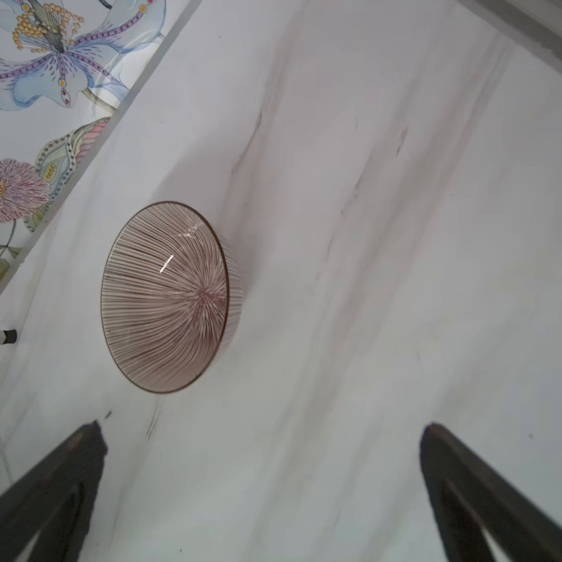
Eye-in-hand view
Measured at the fingertips, my distance to the ribbed bowl seen at [173, 283] is 17.8 centimeters.
